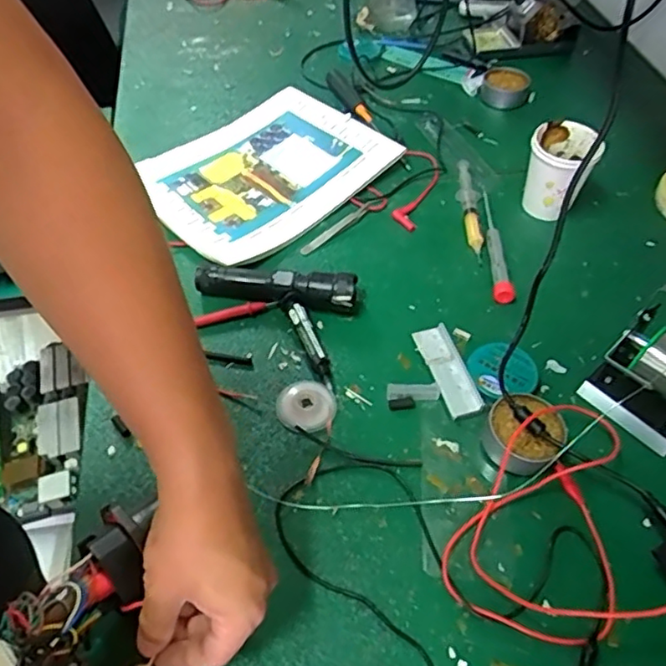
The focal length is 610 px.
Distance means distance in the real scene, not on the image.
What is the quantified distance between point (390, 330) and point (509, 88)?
18.59 inches

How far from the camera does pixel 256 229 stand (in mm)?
691

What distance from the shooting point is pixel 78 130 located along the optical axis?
289mm

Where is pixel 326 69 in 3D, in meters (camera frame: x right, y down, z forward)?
(-0.009, -0.394, 0.910)

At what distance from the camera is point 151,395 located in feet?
1.06

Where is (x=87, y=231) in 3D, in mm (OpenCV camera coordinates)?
(-118, -49, 293)

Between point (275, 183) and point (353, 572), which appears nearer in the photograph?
point (353, 572)

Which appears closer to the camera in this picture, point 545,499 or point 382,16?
point 545,499

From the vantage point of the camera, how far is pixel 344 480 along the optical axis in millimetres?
511

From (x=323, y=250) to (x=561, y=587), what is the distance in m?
0.41

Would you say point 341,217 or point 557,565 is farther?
point 341,217

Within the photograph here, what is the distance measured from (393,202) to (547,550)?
43.1cm

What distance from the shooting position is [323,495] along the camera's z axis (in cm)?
49.8

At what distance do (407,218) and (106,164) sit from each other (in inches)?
17.84

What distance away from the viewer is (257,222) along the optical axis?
0.70 meters

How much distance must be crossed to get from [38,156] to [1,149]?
1.5 centimetres

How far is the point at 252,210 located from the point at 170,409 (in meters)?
0.43

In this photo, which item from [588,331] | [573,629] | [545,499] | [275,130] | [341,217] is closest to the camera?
[573,629]

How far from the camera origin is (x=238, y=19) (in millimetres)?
1070

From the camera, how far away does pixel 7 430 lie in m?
1.16

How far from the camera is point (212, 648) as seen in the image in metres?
0.37

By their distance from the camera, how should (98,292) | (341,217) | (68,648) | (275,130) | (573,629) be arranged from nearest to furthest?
(98,292) → (68,648) → (573,629) → (341,217) → (275,130)

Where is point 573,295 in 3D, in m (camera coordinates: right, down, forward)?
(0.259, -0.040, 0.654)
